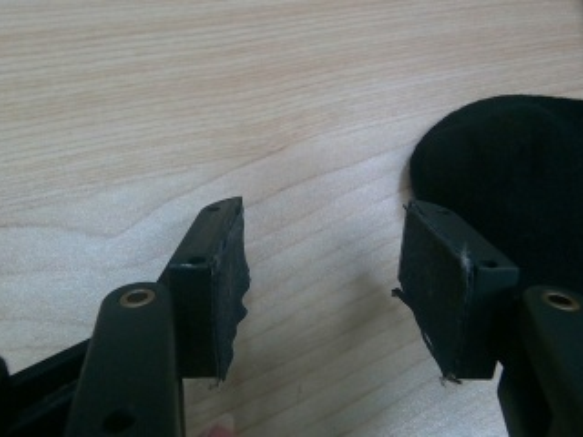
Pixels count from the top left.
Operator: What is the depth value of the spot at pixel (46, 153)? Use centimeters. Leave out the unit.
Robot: 11.8
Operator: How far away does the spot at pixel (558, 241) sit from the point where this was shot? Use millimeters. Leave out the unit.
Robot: 121
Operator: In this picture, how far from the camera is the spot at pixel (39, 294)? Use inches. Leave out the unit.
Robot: 4.0
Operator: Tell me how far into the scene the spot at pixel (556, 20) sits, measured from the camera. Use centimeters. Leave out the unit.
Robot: 17.2
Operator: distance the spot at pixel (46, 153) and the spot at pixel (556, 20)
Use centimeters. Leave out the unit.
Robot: 20.9
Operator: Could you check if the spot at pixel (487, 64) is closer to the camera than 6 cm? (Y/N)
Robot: N
